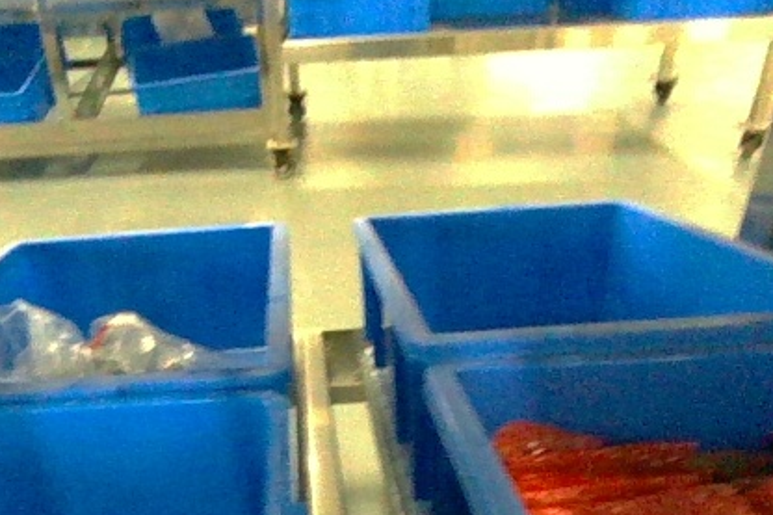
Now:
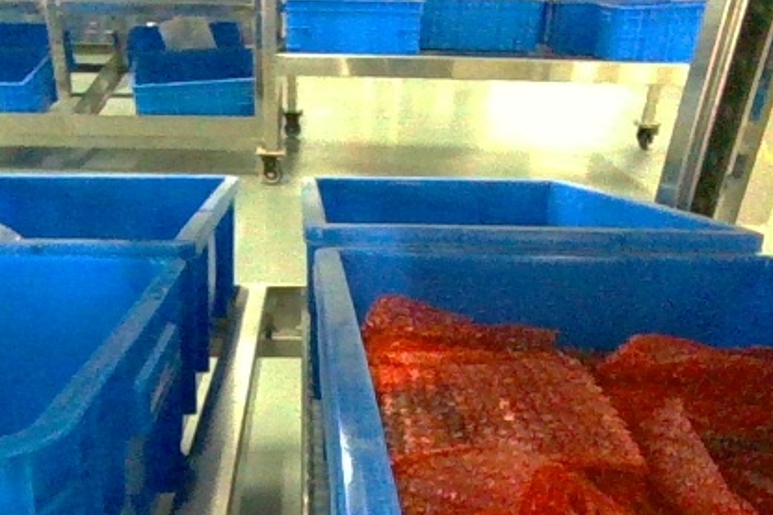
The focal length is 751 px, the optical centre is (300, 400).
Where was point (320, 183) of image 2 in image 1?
[374, 225]
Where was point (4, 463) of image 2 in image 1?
out of view
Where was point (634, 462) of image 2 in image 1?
out of view
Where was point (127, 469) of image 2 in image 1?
out of view
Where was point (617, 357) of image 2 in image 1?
out of view
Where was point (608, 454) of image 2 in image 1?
out of view
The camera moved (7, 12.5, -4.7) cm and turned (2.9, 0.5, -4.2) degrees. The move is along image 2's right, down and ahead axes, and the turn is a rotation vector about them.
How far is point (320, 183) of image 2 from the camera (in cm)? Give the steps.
Same point in image 1: (374, 225)
Lens distortion: small
With the camera's turn undone = (374, 225) rotated by (-2.9, -0.5, 4.2) degrees = (378, 270)
Shift in y = 270 - 183 = 87 px
Pixels from centre = 270 - 400 = -130 px
Depth = (focal length * move down - pixels from centre * move ahead) / shift = (751 * 12.5 - (-130) * (-4.7)) / 87 = (9387.5 - 611) / 87 = 8776.5 / 87 = 100.9 cm
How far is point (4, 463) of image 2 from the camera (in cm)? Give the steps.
Same point in image 1: out of view, so can't triangulate
Depth by eye ≈ 25.1 cm
